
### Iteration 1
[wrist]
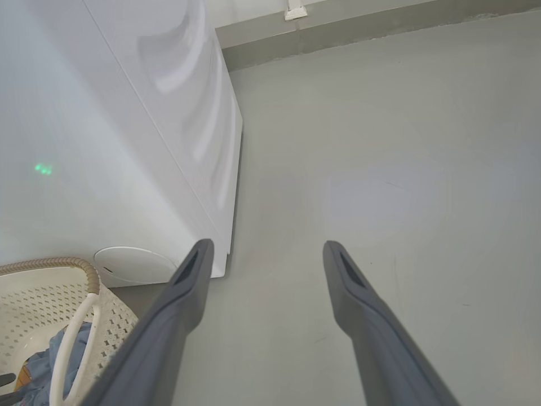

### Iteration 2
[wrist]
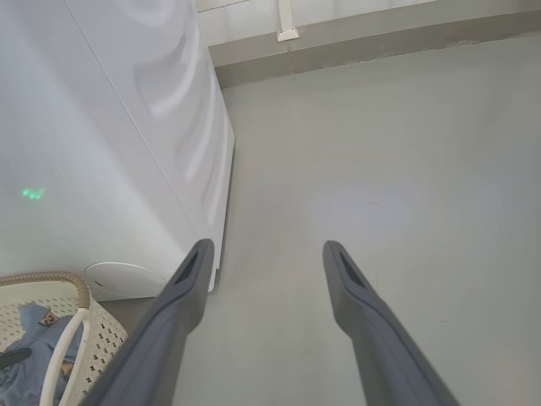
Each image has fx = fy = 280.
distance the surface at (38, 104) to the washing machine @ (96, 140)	39 mm
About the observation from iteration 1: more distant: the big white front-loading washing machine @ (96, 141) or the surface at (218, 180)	the surface at (218, 180)
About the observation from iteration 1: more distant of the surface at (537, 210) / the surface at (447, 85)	the surface at (447, 85)
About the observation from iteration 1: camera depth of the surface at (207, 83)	387 mm
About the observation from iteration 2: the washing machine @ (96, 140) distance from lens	191 mm
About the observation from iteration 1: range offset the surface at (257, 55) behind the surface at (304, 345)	430 mm
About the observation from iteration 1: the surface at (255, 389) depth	281 mm
